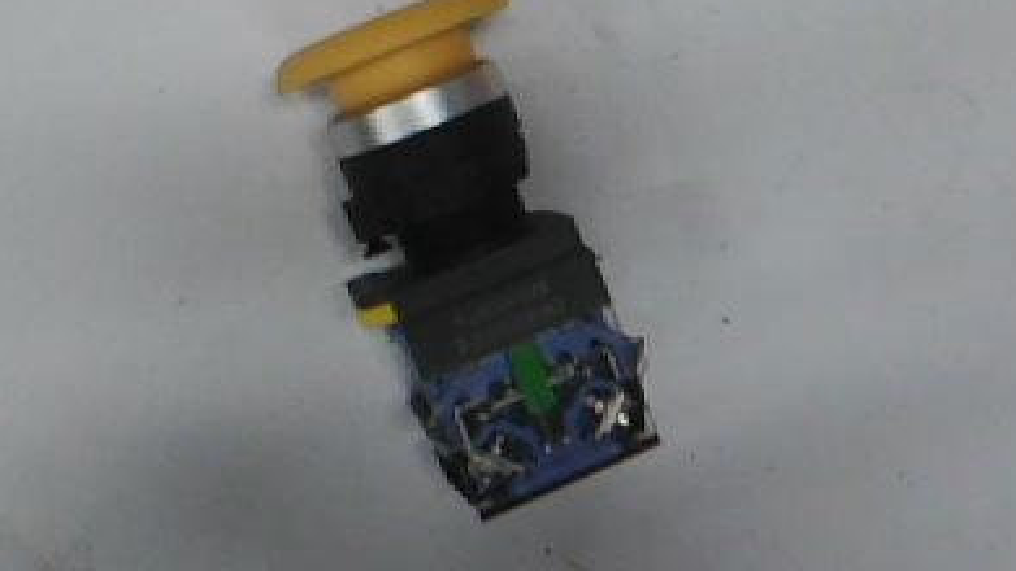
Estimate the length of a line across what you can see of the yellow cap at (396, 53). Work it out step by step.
Real size: about 1.1 cm
Edge pixels: (382, 17), (412, 92)
Size in the image = sqrt((412 - 382)^2 + (92 - 17)^2) = 81 px
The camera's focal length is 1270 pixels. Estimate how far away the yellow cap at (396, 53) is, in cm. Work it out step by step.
Depth = focal length * real size / size in the image = 1270 * 1.1 / 81 = 17.2 cm
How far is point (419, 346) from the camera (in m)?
0.190
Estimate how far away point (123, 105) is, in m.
0.203
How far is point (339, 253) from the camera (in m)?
0.212
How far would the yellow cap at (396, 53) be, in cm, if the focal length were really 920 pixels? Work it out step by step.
Depth = focal length * real size / size in the image = 920 * 1.1 / 81 = 12.5 cm
